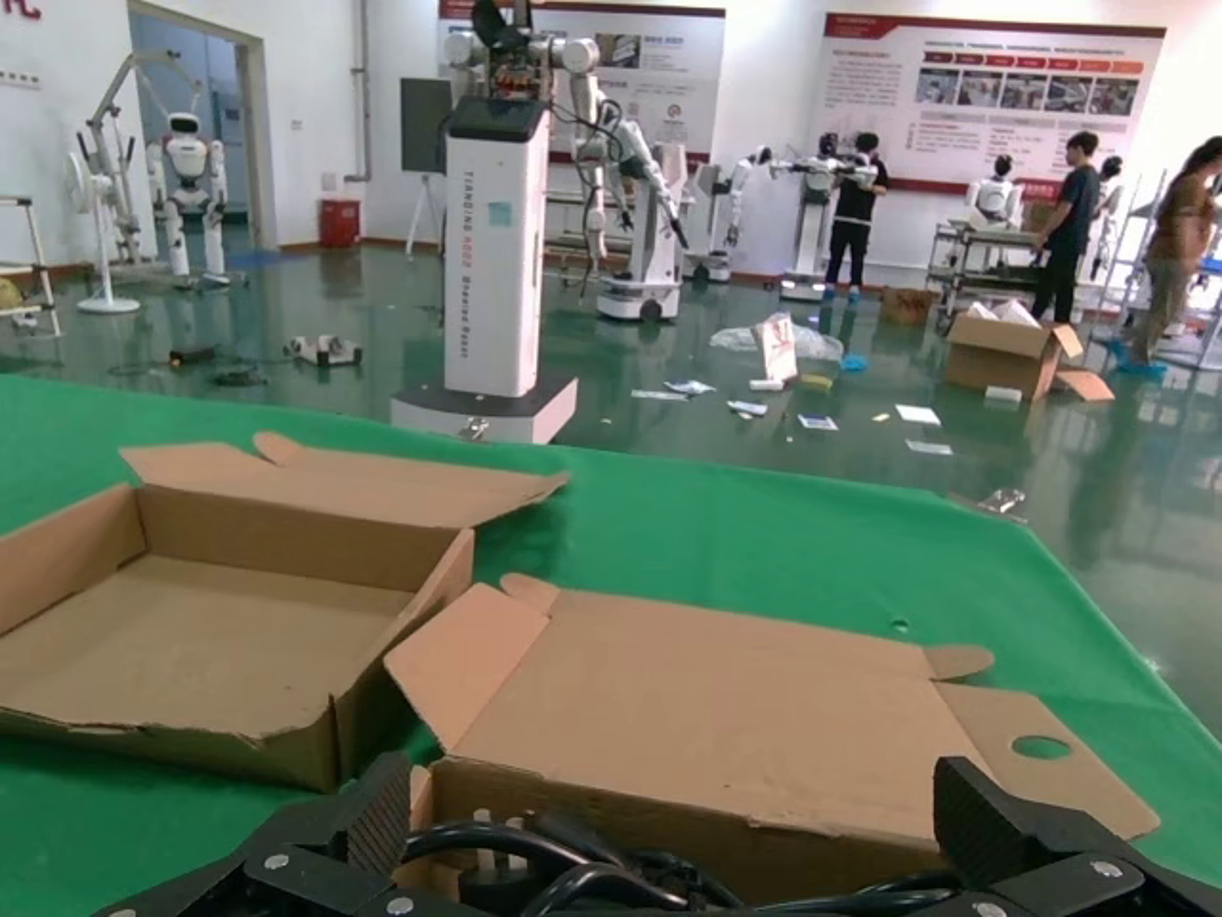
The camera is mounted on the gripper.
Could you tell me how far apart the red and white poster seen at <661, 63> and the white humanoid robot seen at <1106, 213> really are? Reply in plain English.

The real-world distance between the red and white poster seen at <661, 63> and the white humanoid robot seen at <1106, 213> is approximately 3.729 m.

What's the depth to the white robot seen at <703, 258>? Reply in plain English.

The camera is separated from the white robot seen at <703, 258> by 6.554 m.

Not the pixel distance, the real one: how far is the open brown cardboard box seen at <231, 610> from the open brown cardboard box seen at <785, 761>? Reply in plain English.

Taking depth into account, the open brown cardboard box seen at <231, 610> and the open brown cardboard box seen at <785, 761> are 0.348 m apart.

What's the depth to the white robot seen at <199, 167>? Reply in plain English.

From the viewpoint of this photo, the white robot seen at <199, 167> is 5.123 m away.

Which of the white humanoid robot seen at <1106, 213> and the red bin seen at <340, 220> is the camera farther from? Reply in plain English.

Of the white humanoid robot seen at <1106, 213> and the red bin seen at <340, 220>, the one sitting further away is the red bin.

